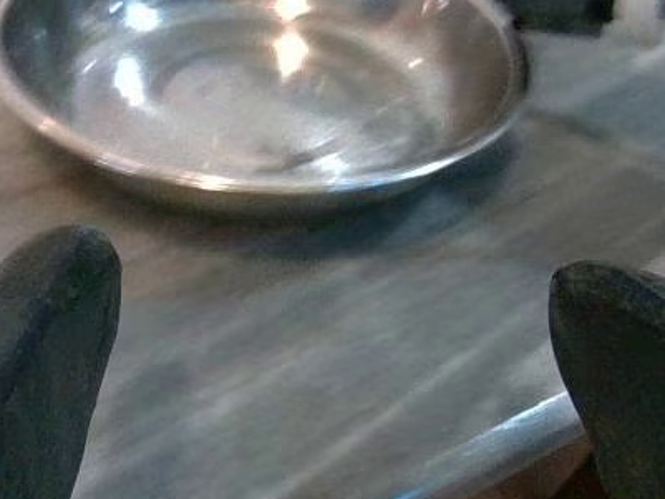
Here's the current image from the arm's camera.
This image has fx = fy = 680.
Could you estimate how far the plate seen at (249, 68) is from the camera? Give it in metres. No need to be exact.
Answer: 0.21 m.
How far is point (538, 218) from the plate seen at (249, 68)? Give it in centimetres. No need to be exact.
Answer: 10 cm.
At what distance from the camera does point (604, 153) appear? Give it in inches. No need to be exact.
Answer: 8 in.
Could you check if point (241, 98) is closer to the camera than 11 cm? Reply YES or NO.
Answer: NO.
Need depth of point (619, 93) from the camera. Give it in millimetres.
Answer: 221 mm.
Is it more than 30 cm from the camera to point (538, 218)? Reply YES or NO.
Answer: NO.
